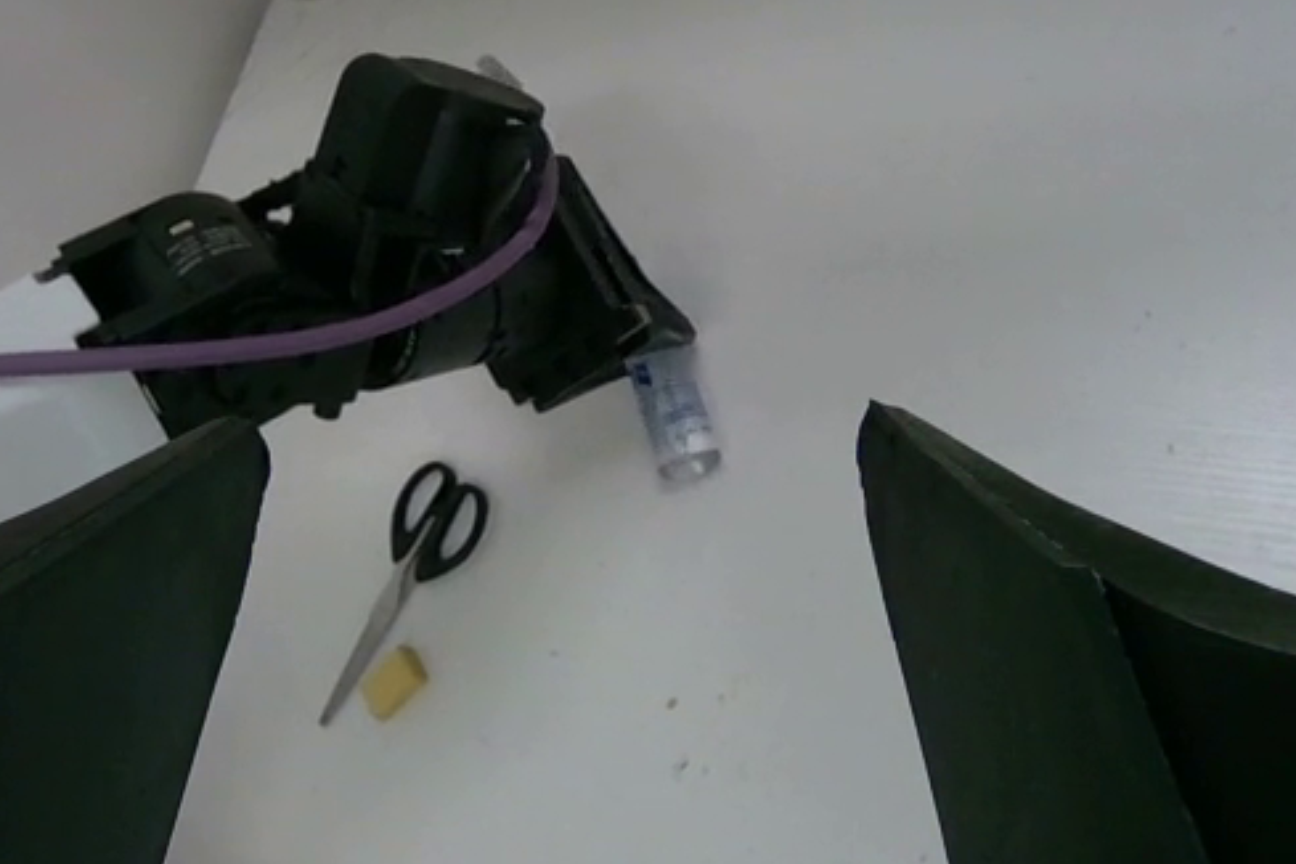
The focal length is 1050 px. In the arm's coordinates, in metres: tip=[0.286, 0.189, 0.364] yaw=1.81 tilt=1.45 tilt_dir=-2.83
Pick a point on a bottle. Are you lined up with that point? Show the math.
Bottle: pixel (663, 377)
Where the gripper would land if lowered vertically: (1039, 745)
Offset right in the image: about -0.137 m
Offset up in the image: about 0.181 m
Image right, in the arm's axes = (cos(yaw), sin(yaw)) = (cos(1.81), sin(1.81)) = (-0.237, 0.972)
Image up, in the arm's axes = (-sin(yaw), cos(yaw)) = (-0.972, -0.237)
Move = offset right * image right + offset up * image up = -0.137 * (-0.237, 0.972) + 0.181 * (-0.972, -0.237) = (-0.143, -0.176) m
Goal = tip + move = (0.286, 0.189) + (-0.143, -0.176) = (0.143, 0.013) m
Distance to move = sqrt((-0.143)^2 + (-0.176)^2) = 0.227 m
Lined up (within 0.02 m)? 0.227 >= 0.02, so no
